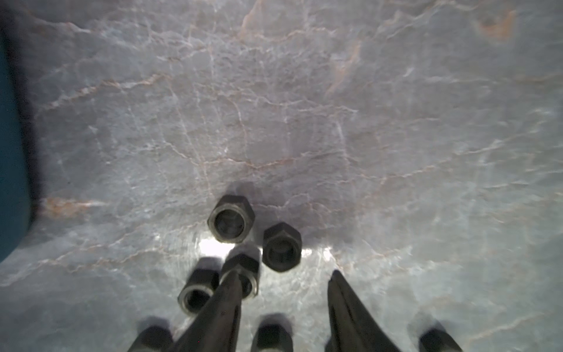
- How much farther forward along the gripper's pointing direction is the neighbour nut near (202, 284) than the fingertips?
- 0.7cm ahead.
- Left or right of the claw is the neighbour nut near (202, 284)?
- For the neighbour nut near (202, 284), it's left.
